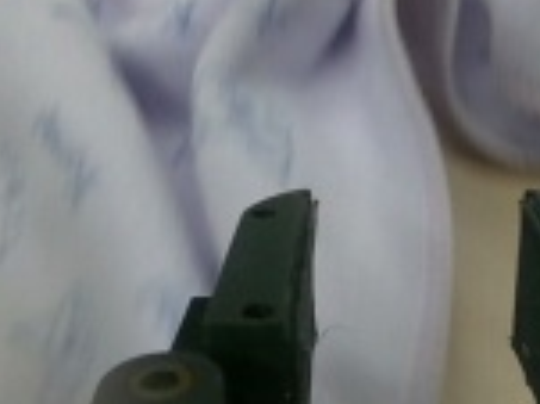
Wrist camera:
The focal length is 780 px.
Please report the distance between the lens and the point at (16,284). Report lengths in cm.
About 17.2 centimeters from the camera.
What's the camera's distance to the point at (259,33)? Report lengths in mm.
Close to 186 millimeters.
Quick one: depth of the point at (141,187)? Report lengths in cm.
I'd estimate 16.5 centimeters.
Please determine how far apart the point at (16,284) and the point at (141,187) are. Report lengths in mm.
Somewhere around 35 millimeters.
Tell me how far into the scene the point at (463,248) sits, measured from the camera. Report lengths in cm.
Roughly 19.2 centimeters.
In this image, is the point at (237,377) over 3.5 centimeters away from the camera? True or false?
true
